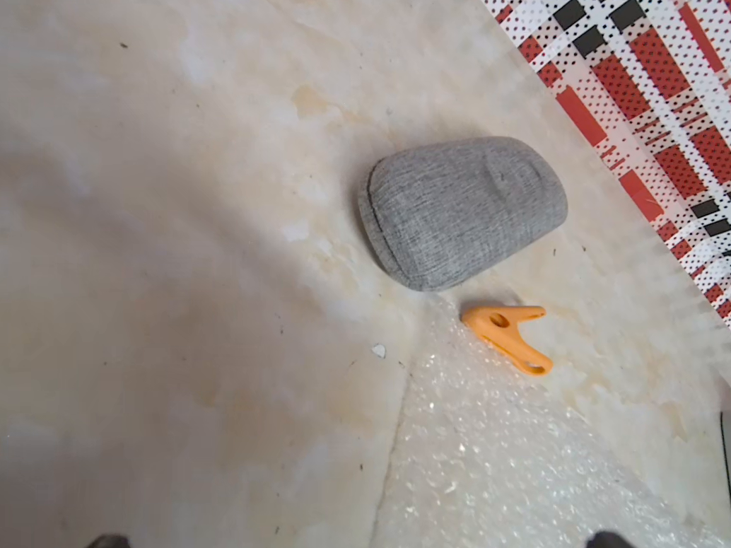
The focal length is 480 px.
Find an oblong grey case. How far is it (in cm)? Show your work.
Position in the image: (458, 204)
Endpoints: (431, 145), (491, 265)
Size in pixels = √((491 − 431)² + (265 − 145)²) = 134 px
Real size ≈ 5.6 cm
Distance = focal length × real size ÷ size in pixels = 480 × 5.6 ÷ 134 = 20.1 cm
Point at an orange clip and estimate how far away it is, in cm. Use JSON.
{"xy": [491, 322], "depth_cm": 23.9}
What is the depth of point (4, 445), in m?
0.113
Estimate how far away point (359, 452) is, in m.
0.175
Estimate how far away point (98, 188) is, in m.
0.146
